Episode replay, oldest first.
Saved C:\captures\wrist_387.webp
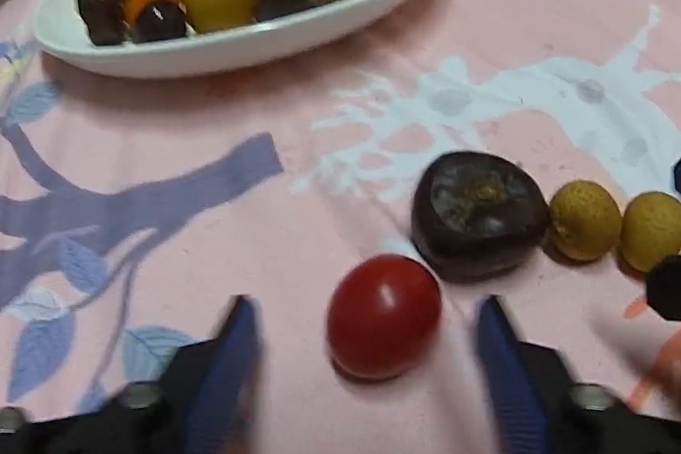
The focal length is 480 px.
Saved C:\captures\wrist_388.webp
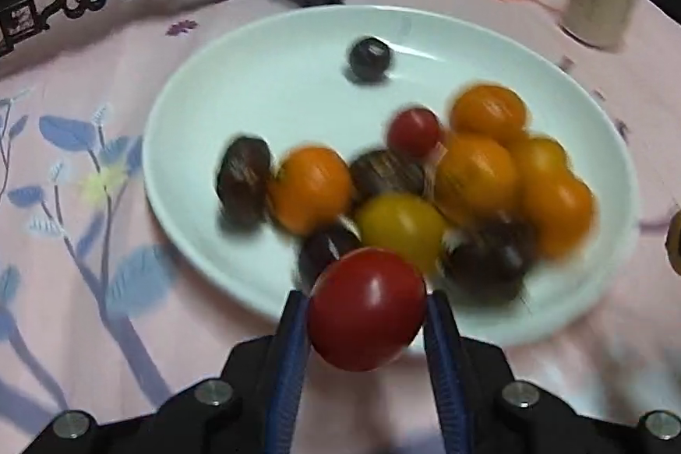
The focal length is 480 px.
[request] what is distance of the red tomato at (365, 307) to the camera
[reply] Approx. 4.2 in
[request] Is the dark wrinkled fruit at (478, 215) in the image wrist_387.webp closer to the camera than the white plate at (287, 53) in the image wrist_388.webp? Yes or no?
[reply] Yes
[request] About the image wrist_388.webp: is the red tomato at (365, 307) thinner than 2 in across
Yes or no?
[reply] Yes
